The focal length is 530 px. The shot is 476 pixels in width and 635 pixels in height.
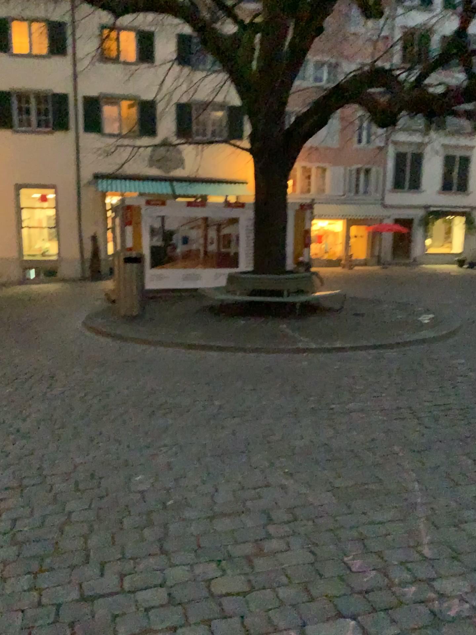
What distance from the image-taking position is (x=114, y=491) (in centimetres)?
301

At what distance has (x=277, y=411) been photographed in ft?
14.7

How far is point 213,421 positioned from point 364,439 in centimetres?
119

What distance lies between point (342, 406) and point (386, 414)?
0.39 metres

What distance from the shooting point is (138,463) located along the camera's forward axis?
11.1ft

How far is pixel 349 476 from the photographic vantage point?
10.6 feet

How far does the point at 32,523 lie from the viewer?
2674 millimetres

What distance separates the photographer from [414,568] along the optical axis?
2.32m

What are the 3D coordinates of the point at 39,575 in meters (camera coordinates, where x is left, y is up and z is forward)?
(0.84, -1.13, 2.25)

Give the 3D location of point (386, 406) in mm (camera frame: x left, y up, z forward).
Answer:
(-1301, -836, 4578)

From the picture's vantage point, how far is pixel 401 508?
2834 millimetres

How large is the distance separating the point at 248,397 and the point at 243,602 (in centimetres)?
283

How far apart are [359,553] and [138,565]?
100cm

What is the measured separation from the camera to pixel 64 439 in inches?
149

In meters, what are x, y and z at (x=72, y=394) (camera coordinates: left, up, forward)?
(1.51, -0.77, 4.82)

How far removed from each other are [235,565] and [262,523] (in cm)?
38

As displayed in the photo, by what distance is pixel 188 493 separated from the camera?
299cm
